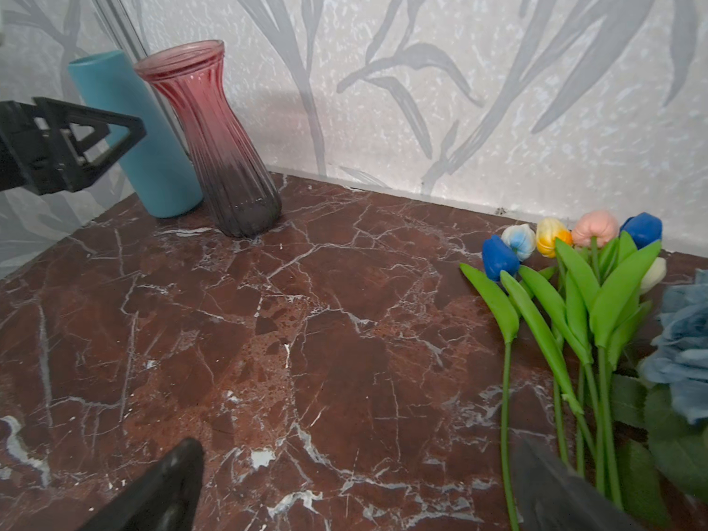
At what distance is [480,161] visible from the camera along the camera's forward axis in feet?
1.447

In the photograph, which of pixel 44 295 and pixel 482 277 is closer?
pixel 482 277

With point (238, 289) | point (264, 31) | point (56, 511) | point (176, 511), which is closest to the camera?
point (176, 511)

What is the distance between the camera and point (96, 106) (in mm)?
427

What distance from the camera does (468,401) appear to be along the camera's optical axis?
0.270m

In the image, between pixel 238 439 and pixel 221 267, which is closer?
pixel 238 439

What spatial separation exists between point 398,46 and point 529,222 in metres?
0.270

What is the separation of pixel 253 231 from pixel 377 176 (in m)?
0.226

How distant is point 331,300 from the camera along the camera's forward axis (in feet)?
1.211

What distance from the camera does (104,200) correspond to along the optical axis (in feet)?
2.166

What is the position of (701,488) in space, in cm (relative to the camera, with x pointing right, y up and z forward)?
(20.7, -12.4, 18.2)

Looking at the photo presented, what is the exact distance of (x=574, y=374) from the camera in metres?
0.273

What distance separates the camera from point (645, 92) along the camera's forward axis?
1.044 ft

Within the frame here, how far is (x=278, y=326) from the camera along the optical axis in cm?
35.3

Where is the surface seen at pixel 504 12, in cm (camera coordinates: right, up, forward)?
(15.9, 25.0, 33.6)

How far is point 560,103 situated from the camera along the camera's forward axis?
0.358 m

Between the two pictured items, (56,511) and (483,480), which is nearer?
(483,480)

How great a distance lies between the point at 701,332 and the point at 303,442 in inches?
11.44

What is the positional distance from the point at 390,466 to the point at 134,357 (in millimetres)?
302

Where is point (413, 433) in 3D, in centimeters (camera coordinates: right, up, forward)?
(5.0, -13.1, 25.9)

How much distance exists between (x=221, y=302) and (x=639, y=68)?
506 mm

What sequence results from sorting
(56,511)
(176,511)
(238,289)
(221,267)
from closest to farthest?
(176,511) → (56,511) → (238,289) → (221,267)

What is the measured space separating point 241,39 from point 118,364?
479 millimetres
